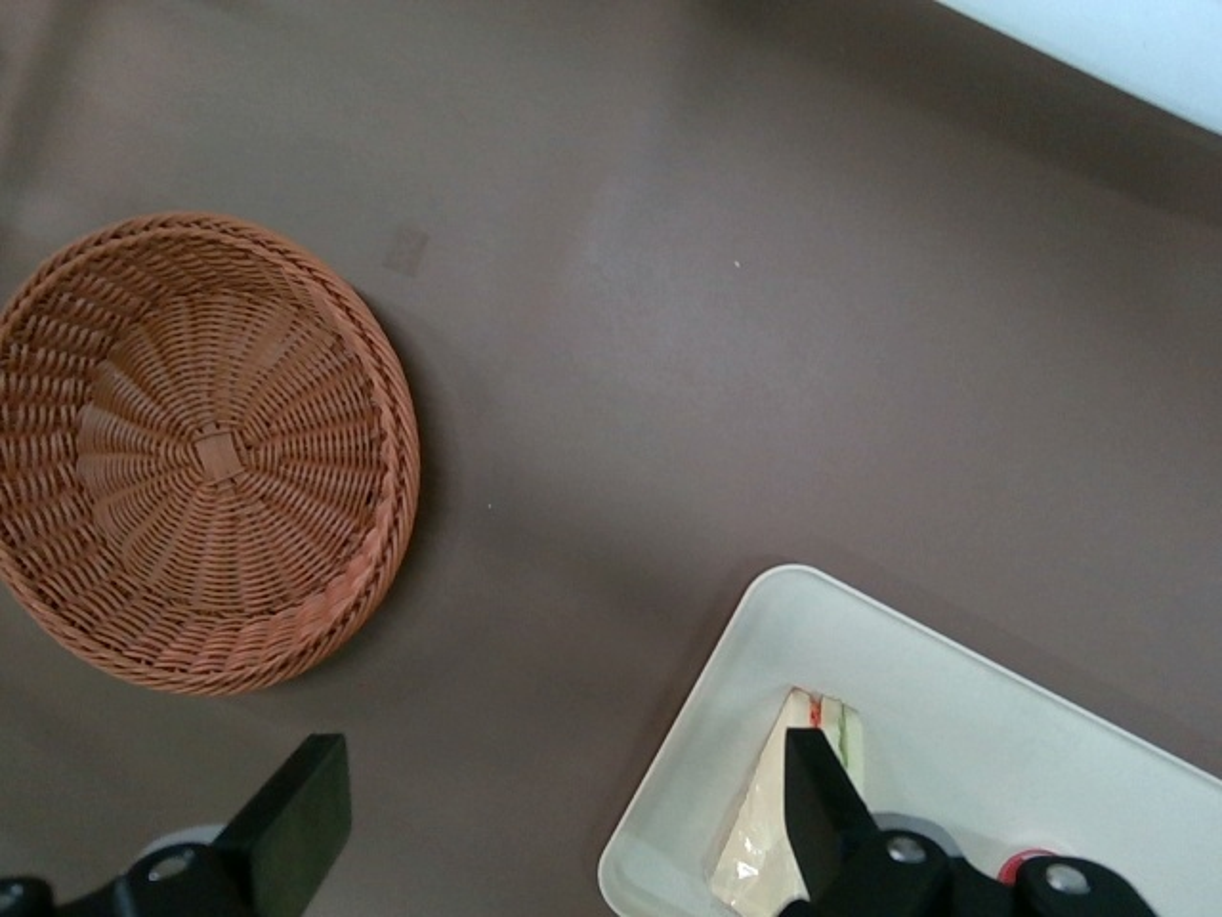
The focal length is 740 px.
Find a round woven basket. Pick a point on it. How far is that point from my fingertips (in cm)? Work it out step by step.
Where the fingertips would meet: pixel (561, 707), depth: about 16.3 cm
Round woven basket: pixel (210, 447), depth: about 48.8 cm
Ahead = object depth - fingertip depth = 48.8 - 16.3 = 32.5 cm
Right of the fingertips: about -25.7 cm
Down from the fingertips: about -6.7 cm
Total distance = sqrt(ahead^2 + right^2 + down^2) = sqrt(32.5^2 + (-25.7)^2 + (-6.7)^2) = 42.0 cm
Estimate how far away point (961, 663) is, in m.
0.468
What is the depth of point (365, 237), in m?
0.490
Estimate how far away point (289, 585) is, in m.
0.491
